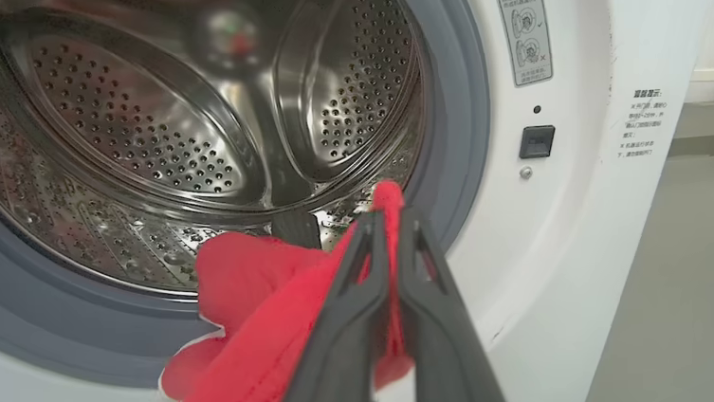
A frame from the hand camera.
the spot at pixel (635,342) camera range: 0.769 meters.
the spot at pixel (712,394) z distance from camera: 0.683 meters.
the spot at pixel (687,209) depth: 1.157 meters.
